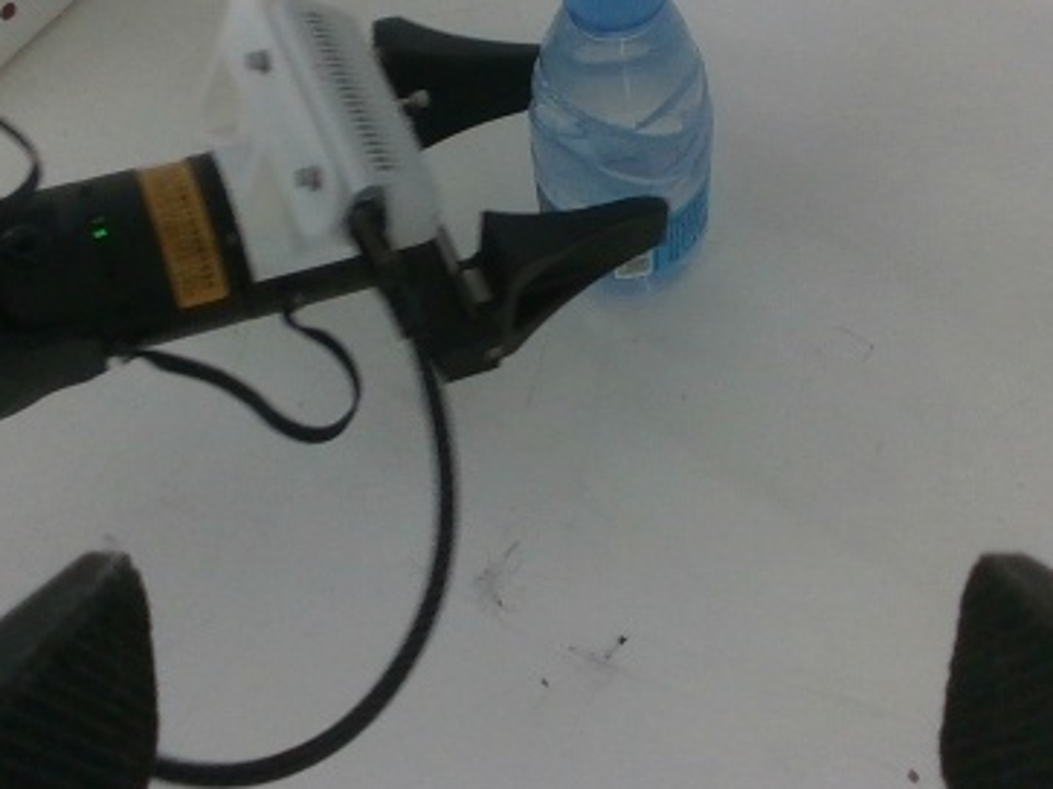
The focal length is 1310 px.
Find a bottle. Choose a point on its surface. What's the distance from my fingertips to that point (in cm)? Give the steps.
Where the fingertips would meet: pixel (540, 665), depth ~ 11.9 cm
Bottle: pixel (616, 85), depth ~ 41.8 cm
Ahead = object depth - fingertip depth = 41.8 - 11.9 = 29.9 cm
Right of the fingertips ~ 4.3 cm
Down from the fingertips ~ -10.4 cm
Straight-line distance = sqrt(ahead**2 + right**2 + down**2) = sqrt(29.9**2 + 4.3**2 + (-10.4)**2) = 31.9 cm
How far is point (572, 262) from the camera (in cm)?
41.6
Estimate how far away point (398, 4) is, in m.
0.620
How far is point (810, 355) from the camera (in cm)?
50.8
